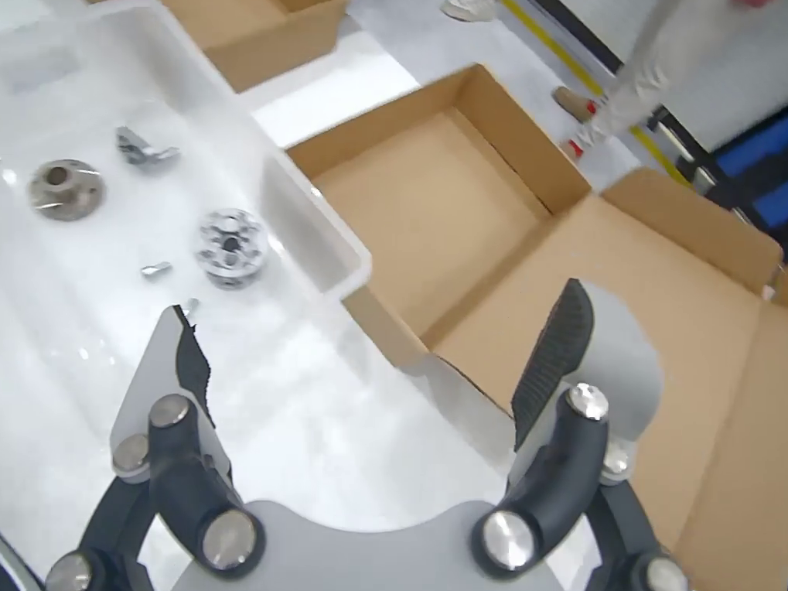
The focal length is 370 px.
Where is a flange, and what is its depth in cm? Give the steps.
Pixel: (65, 190)
Edges: (50, 218), (82, 163)
Span in pixels = √((82 − 50)² + (218 − 163)²) = 64 px
Physical span ≈ 5.2 cm
Distance = focal length × physical span ÷ span in pixels = 370 × 5.2 ÷ 64 = 30.1 cm
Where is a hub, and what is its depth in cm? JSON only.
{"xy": [233, 243], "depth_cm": 31.8}
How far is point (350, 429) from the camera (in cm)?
31.7
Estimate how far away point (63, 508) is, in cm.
23.8
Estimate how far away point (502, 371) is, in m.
0.28
